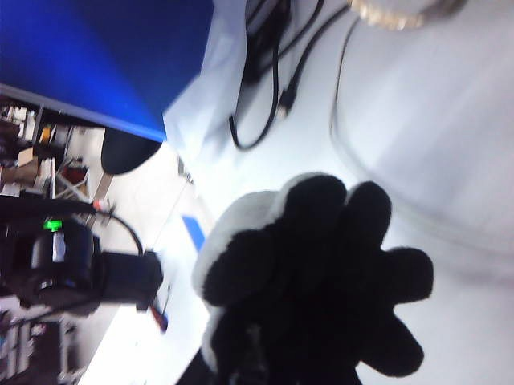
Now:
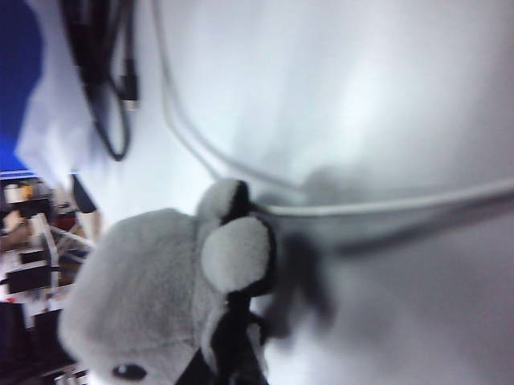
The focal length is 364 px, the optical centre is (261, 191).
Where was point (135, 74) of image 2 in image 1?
[295, 91]
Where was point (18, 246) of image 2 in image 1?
[23, 182]
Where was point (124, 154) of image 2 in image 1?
[252, 146]
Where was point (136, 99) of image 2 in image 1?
[288, 109]
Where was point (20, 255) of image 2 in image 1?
[22, 192]
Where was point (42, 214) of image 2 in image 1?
[54, 160]
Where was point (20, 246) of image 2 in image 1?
[25, 183]
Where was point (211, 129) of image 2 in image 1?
[371, 158]
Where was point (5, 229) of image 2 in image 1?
[16, 162]
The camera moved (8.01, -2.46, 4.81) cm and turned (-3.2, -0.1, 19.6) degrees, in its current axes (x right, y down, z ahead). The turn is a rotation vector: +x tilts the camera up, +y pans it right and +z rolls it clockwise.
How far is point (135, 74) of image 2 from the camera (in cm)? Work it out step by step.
Match in image 1: (295, 91)
Lens distortion: small
Corrected for the turn = (295, 91) rotated by (3.2, 0.1, -19.6) degrees = (257, 63)
Shift in x = 257 - 135 = 122 px
Pixels from centre = 257 - 261 = -4 px
Depth = (focal length × move right - pixels from centre × move ahead) / shift = (364 × 8.01 - (-4) × 4.81) / 122 = (2915.64 - (-19.24)) / 122 = 2934.88 / 122 = 24.1 cm
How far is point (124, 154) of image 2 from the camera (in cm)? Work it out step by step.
Match in image 1: (252, 146)
Lens distortion: small
Corrected for the turn = (252, 146) rotated by (3.2, 0.1, -19.6) degrees = (234, 131)
Shift in x = 234 - 124 = 110 px
Pixels from centre = 234 - 261 = -27 px
Depth = (focal length × move right - pixels from centre × move ahead) / shift = (364 × 8.01 - (-27) × 4.81) / 110 = (2915.64 - (-129.87)) / 110 = 3045.51 / 110 = 27.7 cm
